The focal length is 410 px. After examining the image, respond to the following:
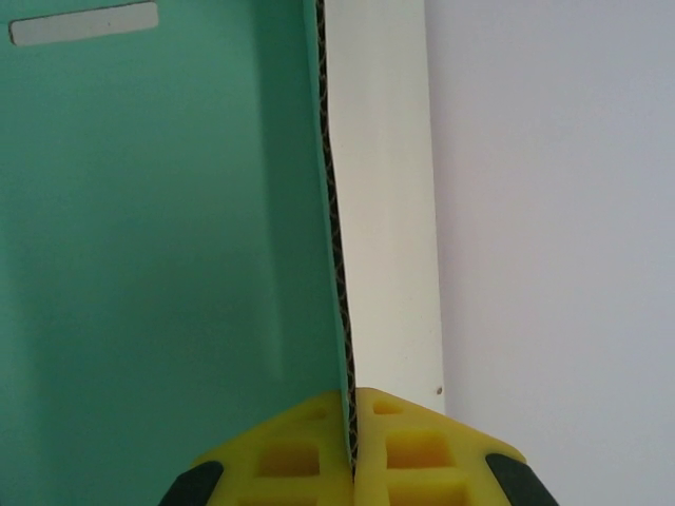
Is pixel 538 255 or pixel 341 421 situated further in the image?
pixel 538 255

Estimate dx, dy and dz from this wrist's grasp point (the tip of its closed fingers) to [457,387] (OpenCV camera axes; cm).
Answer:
(12.3, 10.6, 33.8)

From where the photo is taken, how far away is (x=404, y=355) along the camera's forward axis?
360mm

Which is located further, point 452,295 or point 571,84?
point 452,295

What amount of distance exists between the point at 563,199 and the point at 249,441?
362 millimetres

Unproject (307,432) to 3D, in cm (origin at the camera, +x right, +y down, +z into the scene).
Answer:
(-0.6, 3.2, 7.3)

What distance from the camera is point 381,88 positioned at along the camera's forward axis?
0.32 m

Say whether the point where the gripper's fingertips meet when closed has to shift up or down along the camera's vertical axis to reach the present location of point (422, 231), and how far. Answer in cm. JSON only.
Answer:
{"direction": "up", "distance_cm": 5.6}

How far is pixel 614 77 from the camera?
325 mm

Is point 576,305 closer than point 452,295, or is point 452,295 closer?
point 576,305

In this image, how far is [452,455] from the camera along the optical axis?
0.06 metres

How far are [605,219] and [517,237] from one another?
0.07 meters

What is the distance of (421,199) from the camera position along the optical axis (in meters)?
0.40

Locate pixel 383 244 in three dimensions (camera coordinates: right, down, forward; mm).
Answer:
(35, -7, 328)

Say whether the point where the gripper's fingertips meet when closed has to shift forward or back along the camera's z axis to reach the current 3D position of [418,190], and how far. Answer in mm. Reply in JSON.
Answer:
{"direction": "forward", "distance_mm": 298}

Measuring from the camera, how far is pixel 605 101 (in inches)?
12.98

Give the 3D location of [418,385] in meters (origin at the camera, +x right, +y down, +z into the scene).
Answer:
(0.074, 0.125, 0.387)

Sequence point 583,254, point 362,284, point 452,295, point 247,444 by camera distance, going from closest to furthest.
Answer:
point 247,444, point 362,284, point 583,254, point 452,295

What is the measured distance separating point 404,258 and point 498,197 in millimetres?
110

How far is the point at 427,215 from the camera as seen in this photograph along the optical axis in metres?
0.41

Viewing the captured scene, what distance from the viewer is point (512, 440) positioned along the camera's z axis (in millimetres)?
404

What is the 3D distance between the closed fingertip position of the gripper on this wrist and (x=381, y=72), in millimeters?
291

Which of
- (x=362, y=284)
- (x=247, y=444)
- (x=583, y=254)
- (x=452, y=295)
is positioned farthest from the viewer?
(x=452, y=295)

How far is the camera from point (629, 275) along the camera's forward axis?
0.34 m

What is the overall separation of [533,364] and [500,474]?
0.37 metres

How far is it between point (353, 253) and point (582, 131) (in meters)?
0.23

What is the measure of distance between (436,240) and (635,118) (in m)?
0.20
